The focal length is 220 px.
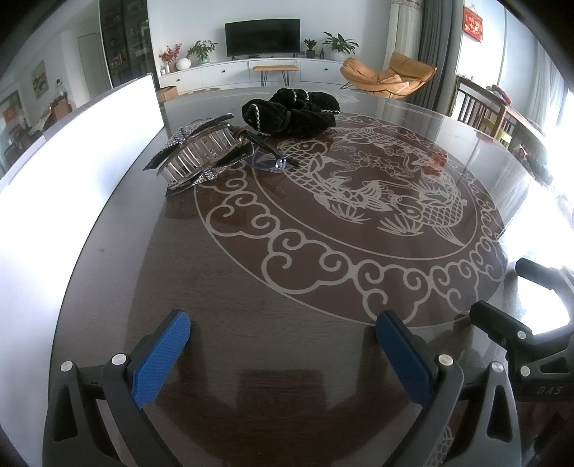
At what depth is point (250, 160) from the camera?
0.203m

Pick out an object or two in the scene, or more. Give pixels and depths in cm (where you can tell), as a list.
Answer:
- white box wall [83, 151]
- dark round table [250, 287]: 12.4 cm
- wooden chair [481, 107]

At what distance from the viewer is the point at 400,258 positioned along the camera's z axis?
0.443 ft

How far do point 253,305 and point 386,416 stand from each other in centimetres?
9.5

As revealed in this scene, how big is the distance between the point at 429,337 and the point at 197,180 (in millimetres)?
204

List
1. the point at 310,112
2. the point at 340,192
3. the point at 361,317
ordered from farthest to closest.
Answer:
the point at 310,112, the point at 340,192, the point at 361,317

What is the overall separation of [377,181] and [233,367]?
0.613 ft

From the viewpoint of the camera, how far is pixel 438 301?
0.114 metres

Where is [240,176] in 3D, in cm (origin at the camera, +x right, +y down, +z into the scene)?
(-3.7, -6.2, 18.6)

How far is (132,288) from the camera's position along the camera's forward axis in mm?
121

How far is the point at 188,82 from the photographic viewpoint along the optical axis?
1.899 m

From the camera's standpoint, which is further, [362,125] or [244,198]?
[362,125]

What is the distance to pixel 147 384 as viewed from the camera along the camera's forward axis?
0.059m

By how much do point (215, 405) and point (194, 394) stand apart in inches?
0.49

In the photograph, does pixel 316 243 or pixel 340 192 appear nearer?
pixel 316 243

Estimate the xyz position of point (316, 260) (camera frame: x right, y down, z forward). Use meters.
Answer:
(0.021, 0.008, 0.134)

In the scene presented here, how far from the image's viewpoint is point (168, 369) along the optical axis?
0.254 feet

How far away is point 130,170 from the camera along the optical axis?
8.18 inches
